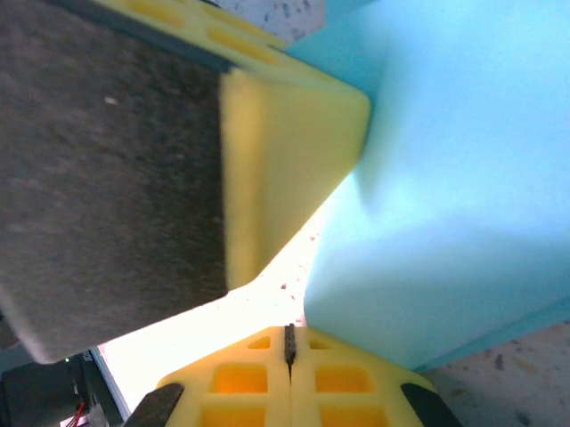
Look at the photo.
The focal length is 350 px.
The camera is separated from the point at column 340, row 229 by 82 millimeters.
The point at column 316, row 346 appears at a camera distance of 79 millimeters.
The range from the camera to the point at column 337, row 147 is 60 millimeters.
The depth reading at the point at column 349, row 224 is 79 millimeters.
